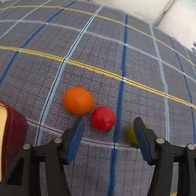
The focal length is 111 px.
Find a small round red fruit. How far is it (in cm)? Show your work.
Pixel: (103, 118)
Edges: (101, 131), (104, 106)
Size in the image = √((104 − 101)² + (131 − 106)²) = 25 px
Real size ≈ 3.1 cm
Depth = focal length × real size / size in the image = 111 × 3.1 / 25 = 13.8 cm
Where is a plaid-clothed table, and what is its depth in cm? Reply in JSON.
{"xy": [144, 61], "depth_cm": 23.9}
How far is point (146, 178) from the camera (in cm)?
12.5
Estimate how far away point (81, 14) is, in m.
0.265
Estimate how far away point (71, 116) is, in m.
0.140
